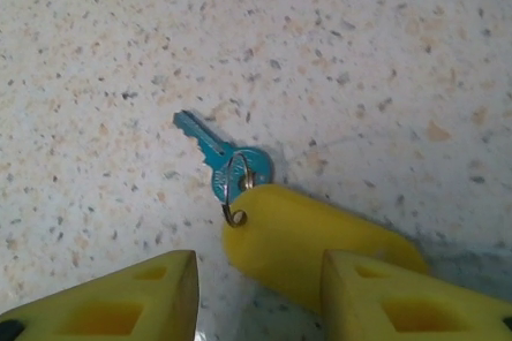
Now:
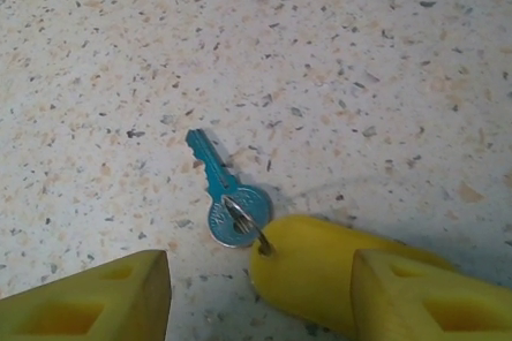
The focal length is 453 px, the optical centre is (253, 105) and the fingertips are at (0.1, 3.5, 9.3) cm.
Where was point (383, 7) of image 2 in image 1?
out of view
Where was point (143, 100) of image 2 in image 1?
[136, 63]
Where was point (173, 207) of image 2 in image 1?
[162, 161]
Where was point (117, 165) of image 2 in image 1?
[113, 125]
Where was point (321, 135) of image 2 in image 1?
[297, 84]
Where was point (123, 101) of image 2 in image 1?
[119, 66]
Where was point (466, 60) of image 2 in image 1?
[442, 0]
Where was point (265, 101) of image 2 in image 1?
[246, 56]
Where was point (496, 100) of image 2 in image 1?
[470, 38]
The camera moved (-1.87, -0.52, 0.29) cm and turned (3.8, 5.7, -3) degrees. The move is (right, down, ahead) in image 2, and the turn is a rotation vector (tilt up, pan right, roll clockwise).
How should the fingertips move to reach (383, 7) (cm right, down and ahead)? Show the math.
Match in image 1: out of view, so can't triangulate
Depth ~ 13.8 cm
Right of the camera = (x - centre x) * depth / focal length = (383 - 253) * 13.8 / 453 = 4.0 cm
Down from the camera = (y - centre y) * depth / focal length = (7 - 105) * 13.8 / 453 = -3.0 cm
Offset = (right, down, depth) - fingertips = (4.0, -3.0, 13.8) - (0.1, 3.5, 9.3) = (3.9, -6.5, 4.5) cm
Is that point where the fingertips would close? no
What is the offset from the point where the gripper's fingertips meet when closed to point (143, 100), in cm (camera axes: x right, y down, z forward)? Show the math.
Match in image 1: (136, 63)
Lens distortion: small
With the camera's turn undone = (136, 63) rotated by (-3.8, -5.7, 3) degrees = (89, 85)
Parallax in x = 89 - 143 = -54 px
Pixels from centre = 89 - 253 = -164 px
Depth = (focal length * move right - pixels from centre * move ahead) / parallax = (453 * (-1.87) - (-164) * 0.29) / (-54) = (-847.11 - (-47.56)) / (-54) = -799.55 / (-54) = 14.8 cm
Right of the camera = (x - centre x) * depth / focal length = (143 - 253) * 14.8 / 453 = -3.6 cm
Down from the camera = (y - centre y) * depth / focal length = (100 - 105) * 14.8 / 453 = -0.2 cm
Offset = (right, down, depth) - fingertips = (-3.6, -0.2, 14.8) - (0.1, 3.5, 9.3) = (-3.7, -3.7, 5.5) cm
Is that point where the fingertips would close? no
